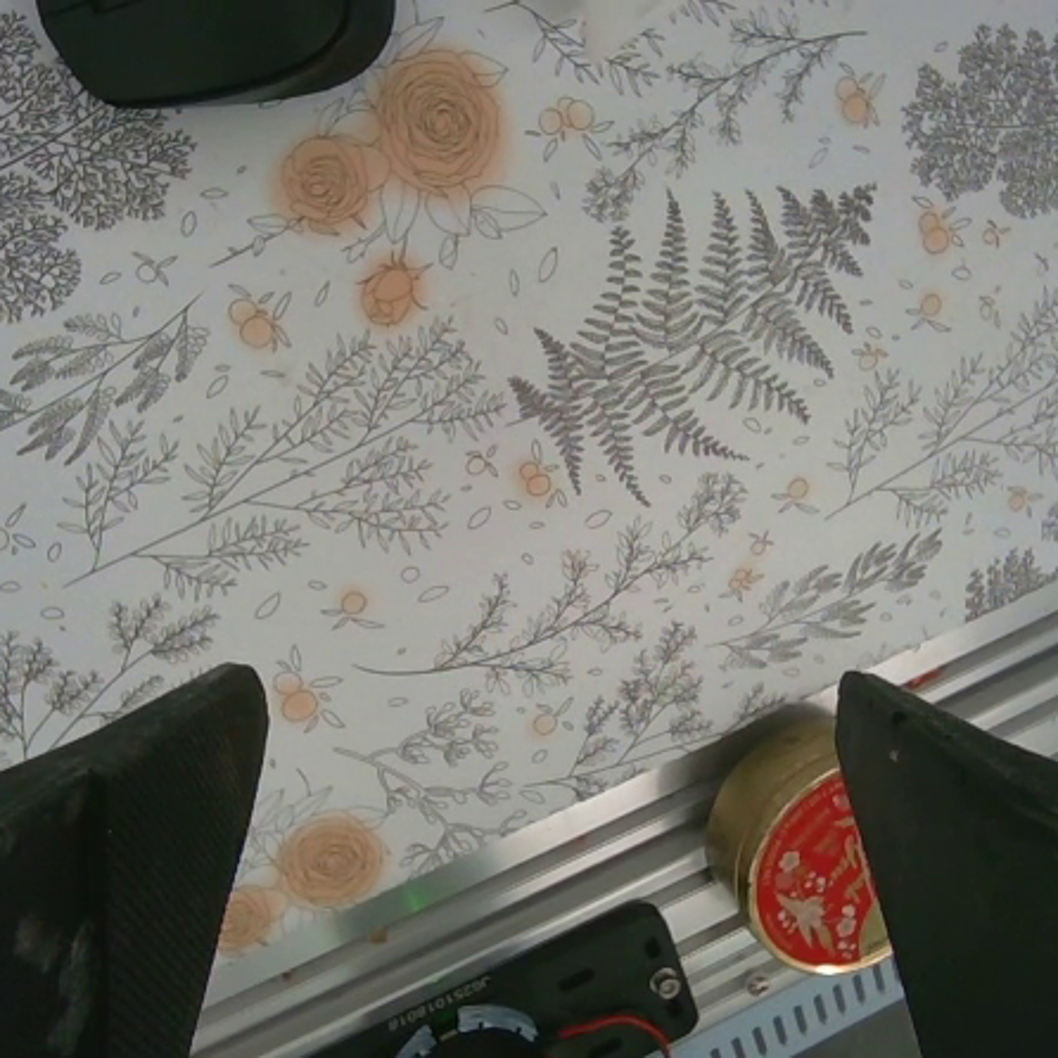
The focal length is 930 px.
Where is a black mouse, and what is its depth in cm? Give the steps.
Location: (138, 53)
Opposite edges: (60, 53), (378, 53)
Size in the image = 378 − 60 = 318 px
True size ≈ 8.9 cm
Distance = focal length × true size / size in the image = 930 × 8.9 / 318 = 26.0 cm
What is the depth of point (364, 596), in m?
0.33
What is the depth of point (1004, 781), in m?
0.10
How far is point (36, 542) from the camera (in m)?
0.30
